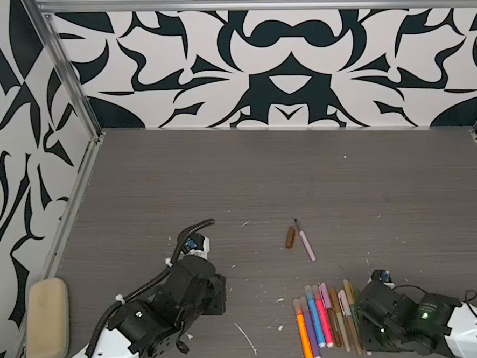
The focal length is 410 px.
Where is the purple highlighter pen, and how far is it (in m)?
(312, 336), 0.840 m
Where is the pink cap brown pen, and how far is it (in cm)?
(327, 301), 88.9 cm
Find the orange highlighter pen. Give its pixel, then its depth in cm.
(303, 336), 84.1 cm
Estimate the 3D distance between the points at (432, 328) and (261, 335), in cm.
38.6
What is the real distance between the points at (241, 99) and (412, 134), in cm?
54.3
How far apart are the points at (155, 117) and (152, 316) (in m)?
0.780
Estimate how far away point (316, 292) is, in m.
0.902
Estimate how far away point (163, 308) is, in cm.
61.9
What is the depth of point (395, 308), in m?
0.648
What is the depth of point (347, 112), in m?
1.241
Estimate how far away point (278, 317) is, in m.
0.877
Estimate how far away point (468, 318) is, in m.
0.567
